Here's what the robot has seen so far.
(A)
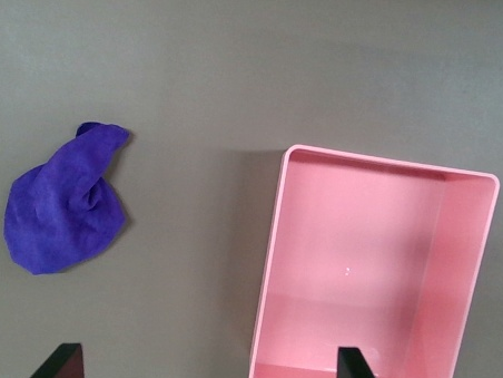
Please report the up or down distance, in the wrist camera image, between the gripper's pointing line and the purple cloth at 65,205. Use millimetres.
up: 8
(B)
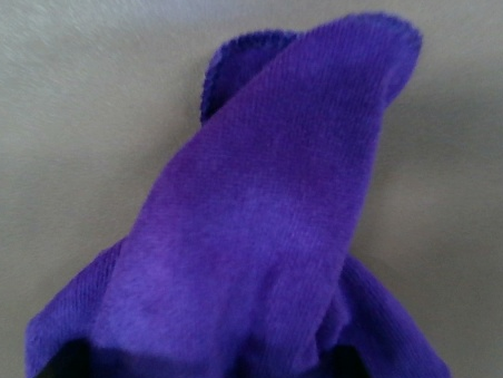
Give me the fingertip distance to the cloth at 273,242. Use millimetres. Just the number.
67
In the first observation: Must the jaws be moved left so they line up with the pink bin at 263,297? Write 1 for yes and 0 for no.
0
